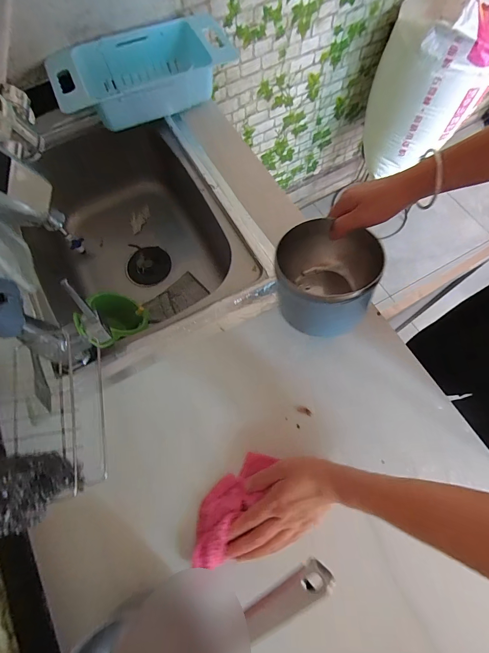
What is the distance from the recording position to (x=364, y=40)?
3.316 feet

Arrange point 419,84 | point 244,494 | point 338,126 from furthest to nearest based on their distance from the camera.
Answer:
point 338,126
point 419,84
point 244,494

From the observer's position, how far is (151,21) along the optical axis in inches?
27.34

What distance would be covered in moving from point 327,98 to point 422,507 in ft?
4.231

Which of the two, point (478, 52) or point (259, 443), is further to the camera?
point (478, 52)

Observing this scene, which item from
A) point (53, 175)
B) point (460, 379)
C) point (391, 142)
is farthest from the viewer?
point (391, 142)

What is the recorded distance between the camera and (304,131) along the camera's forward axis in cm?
120.4

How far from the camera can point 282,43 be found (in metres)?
0.885

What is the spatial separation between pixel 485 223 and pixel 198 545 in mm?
1803

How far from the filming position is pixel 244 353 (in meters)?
0.491

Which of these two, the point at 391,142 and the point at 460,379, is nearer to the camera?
the point at 460,379

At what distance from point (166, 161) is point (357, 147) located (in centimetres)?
104.9

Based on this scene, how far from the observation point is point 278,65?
933 mm

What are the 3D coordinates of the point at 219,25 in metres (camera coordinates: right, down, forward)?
(-0.062, -0.735, 0.775)

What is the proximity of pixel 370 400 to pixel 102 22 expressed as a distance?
2.970 ft

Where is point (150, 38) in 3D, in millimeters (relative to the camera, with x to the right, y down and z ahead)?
(-208, -634, 699)

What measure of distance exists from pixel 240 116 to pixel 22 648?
1235 millimetres

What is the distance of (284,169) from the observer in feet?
4.357

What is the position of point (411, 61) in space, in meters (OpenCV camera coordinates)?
(0.504, -0.798, 0.957)

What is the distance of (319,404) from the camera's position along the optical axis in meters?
0.465

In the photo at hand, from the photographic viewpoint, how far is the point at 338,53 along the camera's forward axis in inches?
39.13

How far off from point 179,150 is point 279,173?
2.609 feet

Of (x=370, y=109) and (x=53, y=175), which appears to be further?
(x=370, y=109)
